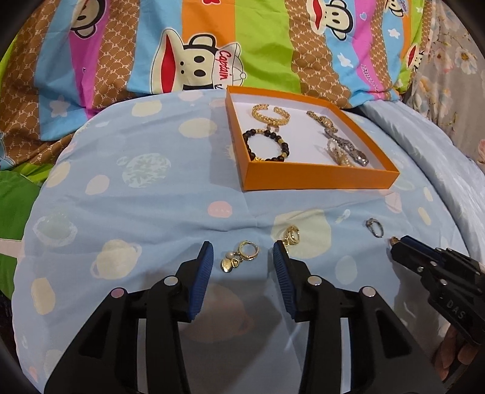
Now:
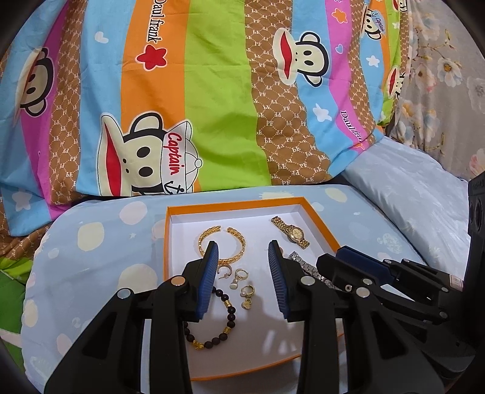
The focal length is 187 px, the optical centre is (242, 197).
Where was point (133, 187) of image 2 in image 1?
[185, 86]
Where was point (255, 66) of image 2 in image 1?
[292, 15]
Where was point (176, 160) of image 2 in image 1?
[225, 70]
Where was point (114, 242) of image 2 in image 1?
[173, 109]
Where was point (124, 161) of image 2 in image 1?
[182, 63]
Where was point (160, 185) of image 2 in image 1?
[211, 85]
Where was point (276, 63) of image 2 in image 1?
[309, 16]
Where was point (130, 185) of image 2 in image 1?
[182, 85]
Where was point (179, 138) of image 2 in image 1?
[228, 55]
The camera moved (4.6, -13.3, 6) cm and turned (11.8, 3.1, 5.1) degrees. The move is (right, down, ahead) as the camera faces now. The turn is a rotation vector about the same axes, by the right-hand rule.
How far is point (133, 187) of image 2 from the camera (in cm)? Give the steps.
Match in image 1: (185, 86)
Lens distortion: too large to triangulate
Estimated depth ≈ 30.6 cm
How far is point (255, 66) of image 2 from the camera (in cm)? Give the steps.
Match in image 1: (292, 15)
Lens distortion: too large to triangulate
Estimated depth ≈ 35.0 cm
